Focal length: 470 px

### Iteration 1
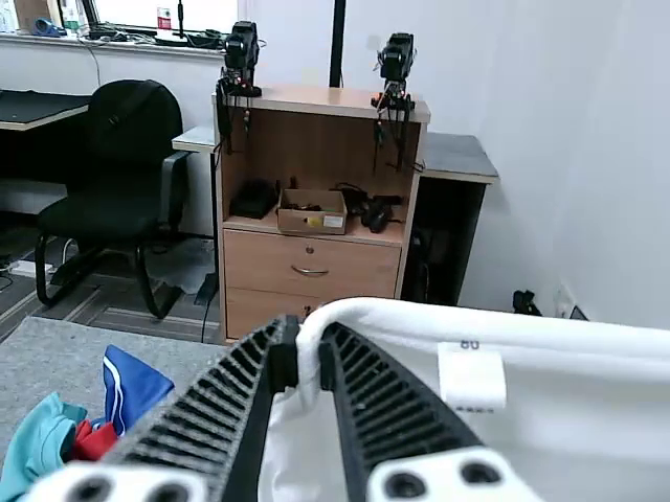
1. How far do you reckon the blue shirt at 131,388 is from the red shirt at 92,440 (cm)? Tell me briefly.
About 7 cm apart.

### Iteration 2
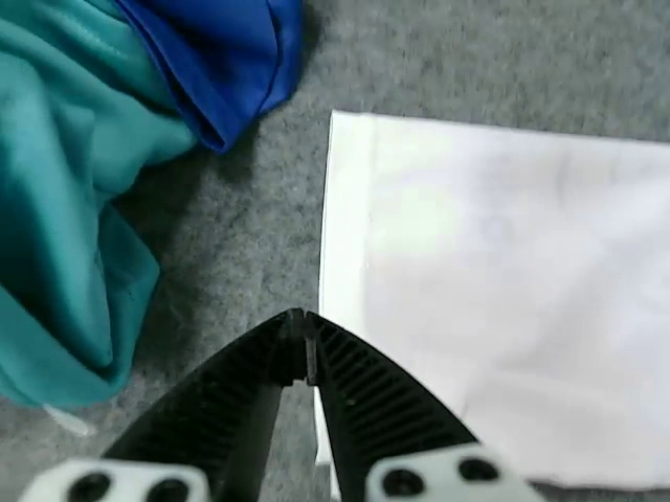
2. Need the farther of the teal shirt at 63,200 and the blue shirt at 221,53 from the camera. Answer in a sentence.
That would be the blue shirt.
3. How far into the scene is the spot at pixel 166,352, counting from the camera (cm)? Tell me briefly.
20 cm from the camera.
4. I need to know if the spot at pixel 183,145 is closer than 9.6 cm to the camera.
No
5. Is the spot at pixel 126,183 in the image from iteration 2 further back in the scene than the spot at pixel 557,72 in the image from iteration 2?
No
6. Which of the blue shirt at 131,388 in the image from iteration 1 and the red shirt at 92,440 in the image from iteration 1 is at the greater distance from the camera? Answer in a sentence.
The farther one is the blue shirt.
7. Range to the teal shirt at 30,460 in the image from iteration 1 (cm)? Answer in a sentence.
It's about 37 cm away.
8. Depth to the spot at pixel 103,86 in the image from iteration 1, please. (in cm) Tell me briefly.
194 cm, roughly.
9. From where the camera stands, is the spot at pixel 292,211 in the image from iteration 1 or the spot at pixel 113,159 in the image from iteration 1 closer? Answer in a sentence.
The spot at pixel 292,211 in the image from iteration 1 is closest.
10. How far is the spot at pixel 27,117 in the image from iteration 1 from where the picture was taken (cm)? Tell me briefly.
Approximately 171 cm.
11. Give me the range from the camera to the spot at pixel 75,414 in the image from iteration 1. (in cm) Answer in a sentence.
The depth is 44 cm.
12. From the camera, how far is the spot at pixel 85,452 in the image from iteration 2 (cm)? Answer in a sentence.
That's 20 cm.
